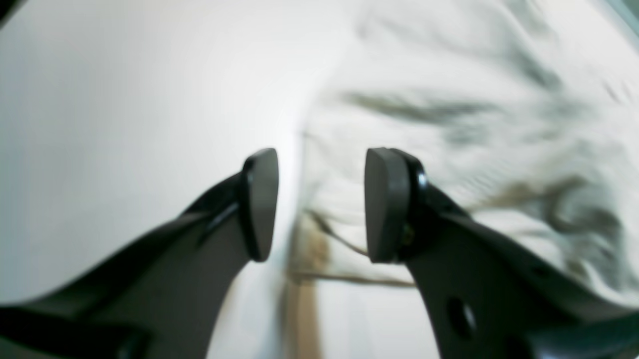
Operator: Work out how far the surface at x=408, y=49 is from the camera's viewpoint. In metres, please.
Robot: 0.250
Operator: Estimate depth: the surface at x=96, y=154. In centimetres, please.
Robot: 17.8
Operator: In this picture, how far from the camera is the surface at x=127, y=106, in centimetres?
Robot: 19.0
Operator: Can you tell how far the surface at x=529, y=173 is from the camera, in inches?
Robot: 9.3
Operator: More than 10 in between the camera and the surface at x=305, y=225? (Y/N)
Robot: N
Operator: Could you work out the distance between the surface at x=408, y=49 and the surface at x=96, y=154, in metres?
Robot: 0.261
